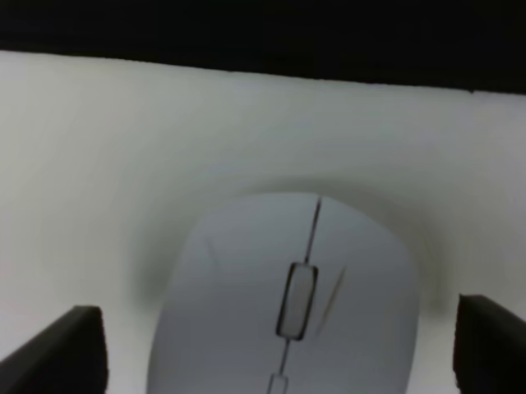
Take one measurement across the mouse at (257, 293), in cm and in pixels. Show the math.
Real span ≈ 6.5 cm
Opposite edges: (166, 293), (417, 293)
Span in the image = 417 - 166 = 251 px
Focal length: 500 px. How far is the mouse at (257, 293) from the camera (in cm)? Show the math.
Distance from the camera = focal length * real span / span in the image = 500 * 6.5 / 251 = 12.9 cm
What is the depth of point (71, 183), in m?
0.137
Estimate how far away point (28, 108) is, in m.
0.132
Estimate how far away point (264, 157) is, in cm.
13.3
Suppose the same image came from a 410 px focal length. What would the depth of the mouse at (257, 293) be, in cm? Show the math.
Distance from the camera = focal length * real span / span in the image = 410 * 6.5 / 251 = 10.6 cm
